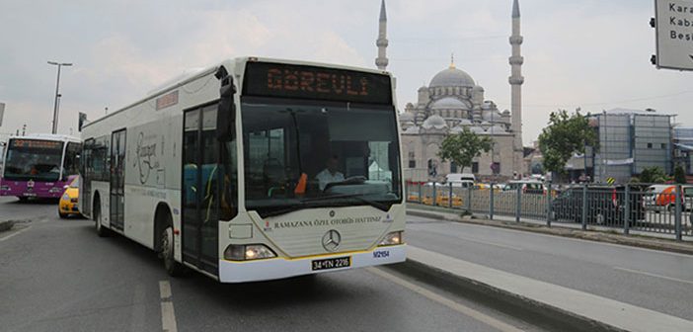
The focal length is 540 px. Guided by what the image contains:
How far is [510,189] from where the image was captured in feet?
62.2

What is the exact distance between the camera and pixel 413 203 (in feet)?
87.2

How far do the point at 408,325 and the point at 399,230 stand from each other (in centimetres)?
147

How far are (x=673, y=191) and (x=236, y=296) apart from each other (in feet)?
37.1

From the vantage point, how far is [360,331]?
528 centimetres

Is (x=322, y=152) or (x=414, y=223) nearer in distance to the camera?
(x=322, y=152)

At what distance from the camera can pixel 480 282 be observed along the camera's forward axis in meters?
6.70

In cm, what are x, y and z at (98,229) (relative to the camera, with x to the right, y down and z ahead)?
(-584, 150, 1276)

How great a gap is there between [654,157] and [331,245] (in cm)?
6456

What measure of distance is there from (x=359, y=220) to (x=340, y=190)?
17.2 inches

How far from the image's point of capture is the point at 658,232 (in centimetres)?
1345

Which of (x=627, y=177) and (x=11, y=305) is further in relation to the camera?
(x=627, y=177)

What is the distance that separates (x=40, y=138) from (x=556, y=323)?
25590 mm

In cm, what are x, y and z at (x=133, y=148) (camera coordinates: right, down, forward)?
(-369, -30, 940)

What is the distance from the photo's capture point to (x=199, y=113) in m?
6.79

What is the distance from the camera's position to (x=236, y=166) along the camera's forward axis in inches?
227

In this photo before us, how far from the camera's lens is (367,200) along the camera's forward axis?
6477 millimetres

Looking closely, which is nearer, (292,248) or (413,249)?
(292,248)

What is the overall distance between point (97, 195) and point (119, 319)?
24.7 ft

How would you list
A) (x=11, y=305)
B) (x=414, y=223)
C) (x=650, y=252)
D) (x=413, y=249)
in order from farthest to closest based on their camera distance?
(x=414, y=223) > (x=650, y=252) > (x=413, y=249) > (x=11, y=305)

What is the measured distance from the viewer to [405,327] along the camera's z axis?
5.43 meters

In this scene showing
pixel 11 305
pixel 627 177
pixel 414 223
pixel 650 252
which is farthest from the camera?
pixel 627 177

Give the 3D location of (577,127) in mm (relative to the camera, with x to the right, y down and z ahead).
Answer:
(23462, -3852, 54938)
